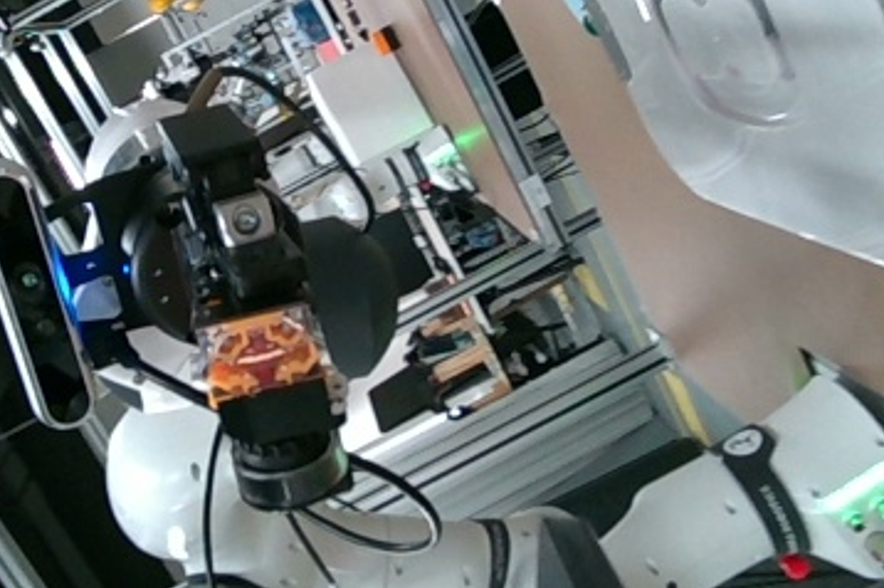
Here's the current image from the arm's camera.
For the tool tip to get to the white lidded box seen at (813, 11), move it 20.6 cm to the right, 10.5 cm up and 22.6 cm forward.
The distance from the camera to the orange switch seen at (265, 352) is 31.5 cm.
